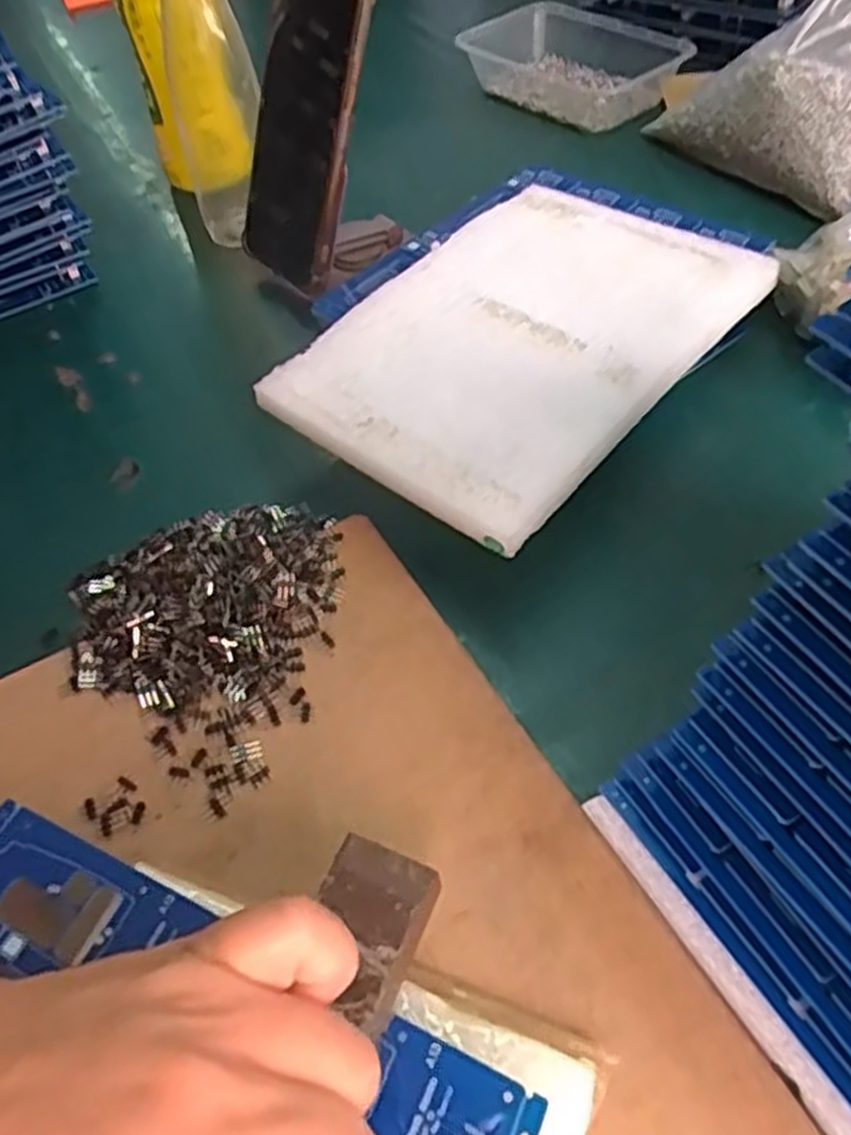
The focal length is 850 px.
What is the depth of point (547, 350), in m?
0.40
